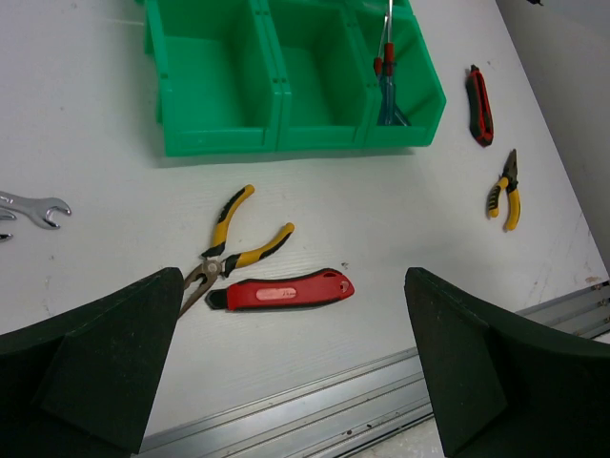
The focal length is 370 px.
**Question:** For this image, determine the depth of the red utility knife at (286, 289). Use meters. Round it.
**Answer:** about 0.39 m

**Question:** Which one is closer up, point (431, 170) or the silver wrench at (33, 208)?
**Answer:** the silver wrench at (33, 208)

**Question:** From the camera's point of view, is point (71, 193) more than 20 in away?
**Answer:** nope

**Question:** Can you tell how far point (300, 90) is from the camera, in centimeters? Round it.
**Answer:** about 49 cm

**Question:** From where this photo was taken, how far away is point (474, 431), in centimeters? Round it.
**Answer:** about 9 cm

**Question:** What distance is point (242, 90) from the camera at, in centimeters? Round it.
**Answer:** about 45 cm

